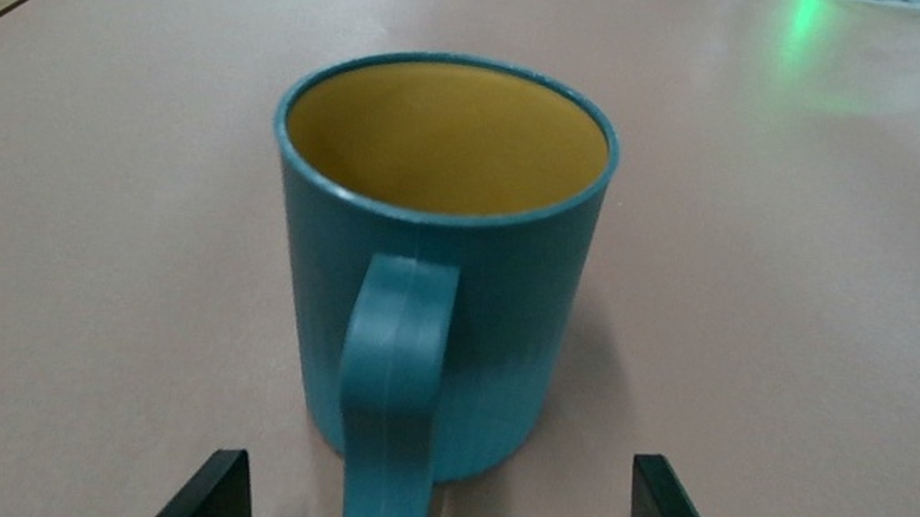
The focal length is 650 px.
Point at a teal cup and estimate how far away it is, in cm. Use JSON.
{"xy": [449, 174], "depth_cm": 20.2}
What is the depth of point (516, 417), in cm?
17.6
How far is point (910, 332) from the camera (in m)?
0.258
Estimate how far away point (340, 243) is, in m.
0.133
